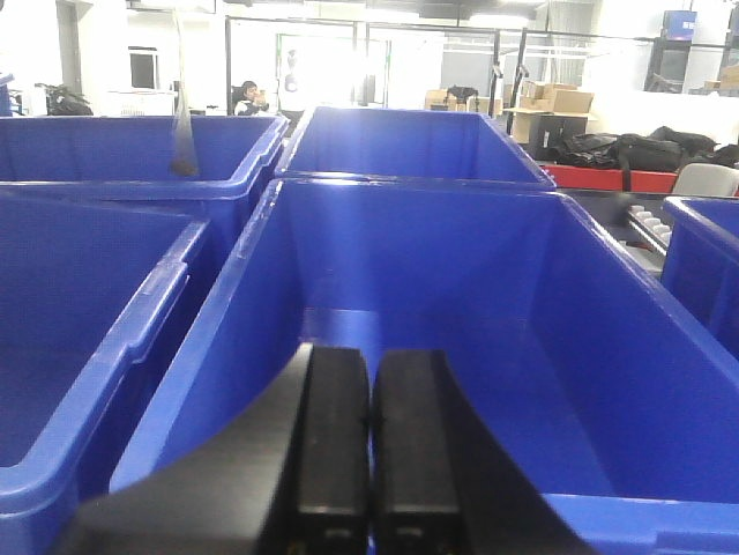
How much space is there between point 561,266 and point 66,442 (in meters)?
0.515

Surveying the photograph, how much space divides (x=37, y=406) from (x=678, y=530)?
0.522 meters

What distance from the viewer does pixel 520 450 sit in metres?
0.513

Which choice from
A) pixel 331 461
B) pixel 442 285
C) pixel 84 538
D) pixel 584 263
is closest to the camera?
pixel 84 538

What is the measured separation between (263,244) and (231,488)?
0.464 meters

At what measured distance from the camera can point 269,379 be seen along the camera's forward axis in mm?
545

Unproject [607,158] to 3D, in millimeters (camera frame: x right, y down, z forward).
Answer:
(1136, -421, 2579)

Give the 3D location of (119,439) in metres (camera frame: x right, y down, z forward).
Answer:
(-0.143, 0.113, 0.346)

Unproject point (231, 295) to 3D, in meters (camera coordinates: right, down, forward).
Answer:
(-0.091, 0.031, 0.415)

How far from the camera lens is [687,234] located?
63.2 cm

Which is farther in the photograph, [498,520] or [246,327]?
[246,327]

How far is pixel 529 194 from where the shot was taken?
66.6 centimetres

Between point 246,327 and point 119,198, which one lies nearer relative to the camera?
point 246,327

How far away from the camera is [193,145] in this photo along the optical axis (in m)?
0.844

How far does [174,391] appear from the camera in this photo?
31.4 cm

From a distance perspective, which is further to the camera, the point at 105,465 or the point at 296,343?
the point at 296,343

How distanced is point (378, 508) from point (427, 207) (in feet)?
1.998

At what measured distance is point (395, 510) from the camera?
7.1cm

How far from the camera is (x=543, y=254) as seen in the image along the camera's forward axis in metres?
0.684

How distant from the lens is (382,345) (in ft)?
2.152

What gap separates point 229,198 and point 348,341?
0.217 metres

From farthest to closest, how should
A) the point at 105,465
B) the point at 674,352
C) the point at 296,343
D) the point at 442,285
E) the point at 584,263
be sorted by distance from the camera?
the point at 442,285, the point at 296,343, the point at 584,263, the point at 674,352, the point at 105,465

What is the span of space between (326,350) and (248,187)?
19.57 inches
